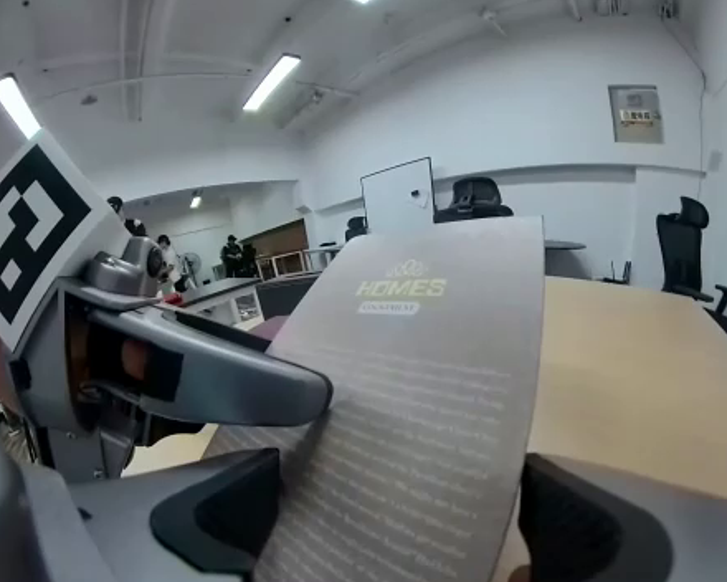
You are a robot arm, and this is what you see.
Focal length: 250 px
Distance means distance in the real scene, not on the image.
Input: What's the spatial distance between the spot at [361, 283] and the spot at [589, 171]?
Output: ~281.3cm
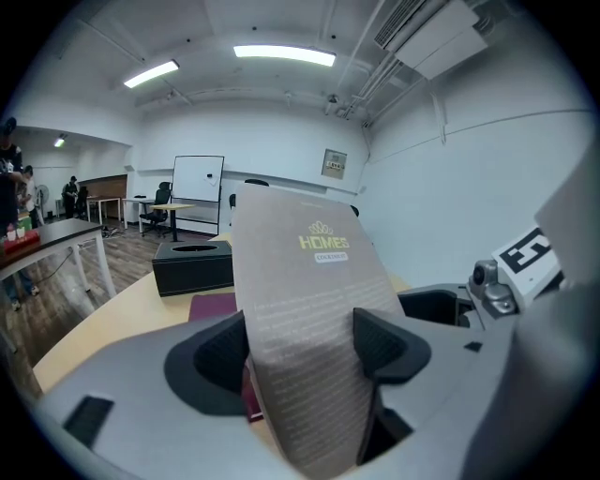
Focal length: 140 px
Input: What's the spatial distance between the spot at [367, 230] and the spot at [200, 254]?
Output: ~253.4cm
